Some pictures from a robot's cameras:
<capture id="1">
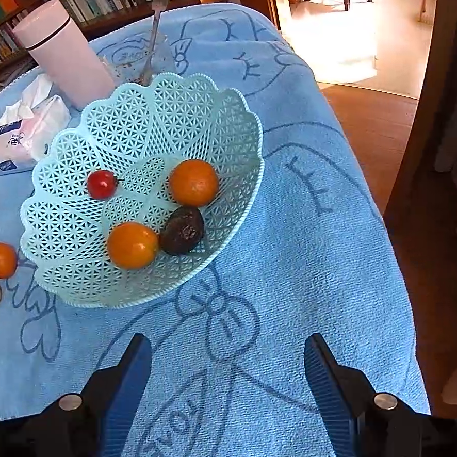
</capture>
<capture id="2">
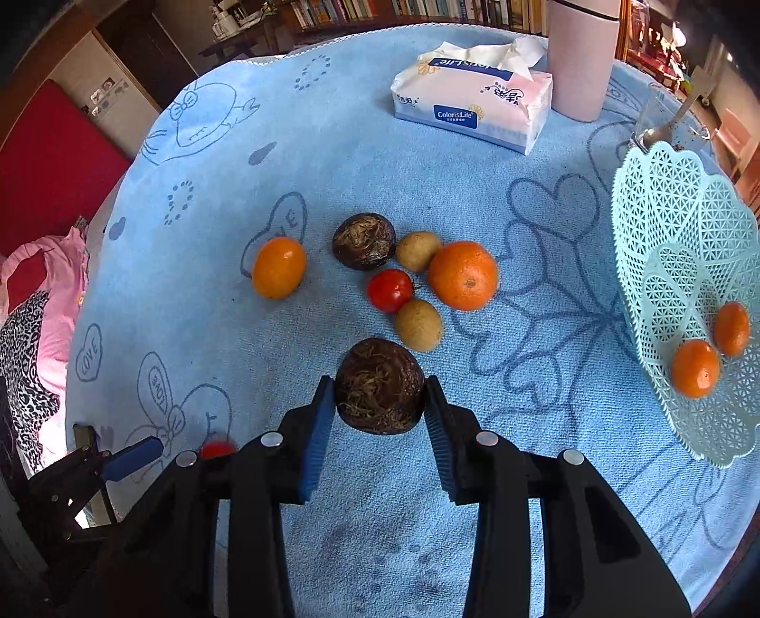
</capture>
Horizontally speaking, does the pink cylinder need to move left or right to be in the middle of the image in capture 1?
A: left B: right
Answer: B
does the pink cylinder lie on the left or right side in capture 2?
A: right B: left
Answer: A
